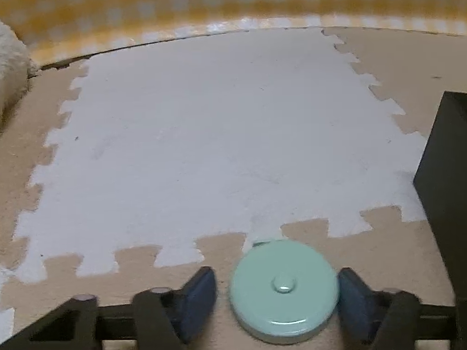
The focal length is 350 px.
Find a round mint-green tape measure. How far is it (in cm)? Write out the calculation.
Pixel: (283, 284)
Edge pixels: (233, 273), (332, 311)
Size in the image = sqrt((332 - 233)^2 + (311 - 273)^2) = 106 px
Actual size ≈ 4.8 cm
Depth = focal length * actual size / size in the image = 350 * 4.8 / 106 = 15.8 cm
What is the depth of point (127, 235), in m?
0.185
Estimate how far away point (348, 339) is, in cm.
14.7
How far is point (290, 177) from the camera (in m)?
0.219
